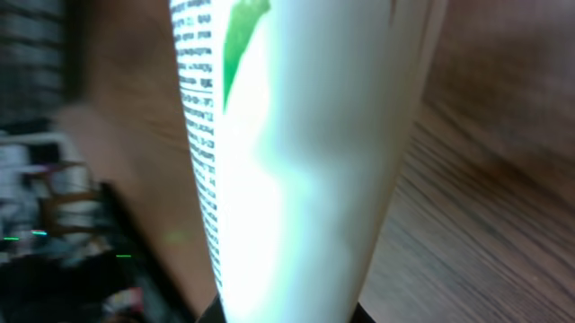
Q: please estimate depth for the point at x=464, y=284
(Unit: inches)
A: 6.1in
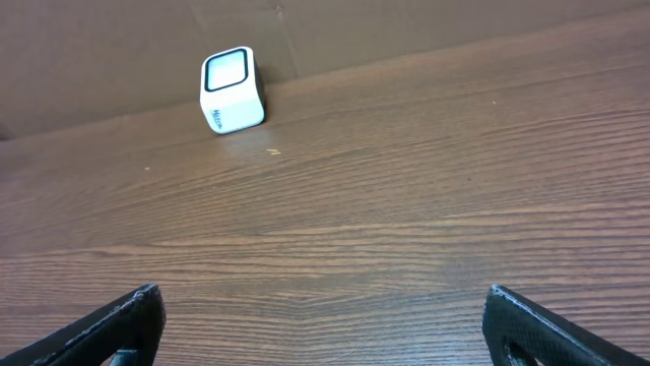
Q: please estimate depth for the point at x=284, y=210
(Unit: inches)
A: 13.9in
